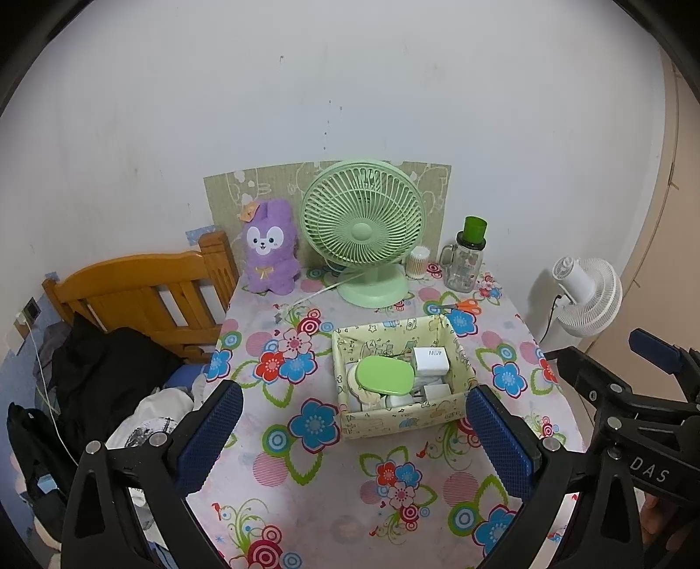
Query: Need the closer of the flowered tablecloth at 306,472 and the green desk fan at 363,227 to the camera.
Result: the flowered tablecloth
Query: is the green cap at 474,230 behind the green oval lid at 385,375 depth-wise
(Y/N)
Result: Y.
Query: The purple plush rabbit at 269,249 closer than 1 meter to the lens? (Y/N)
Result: Y.
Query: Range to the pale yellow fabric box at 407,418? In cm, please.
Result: Approximately 34.2 centimeters.
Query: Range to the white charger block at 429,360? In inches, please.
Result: 16.5 inches, roughly.
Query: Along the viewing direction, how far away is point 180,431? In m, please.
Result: The depth is 0.069 meters.
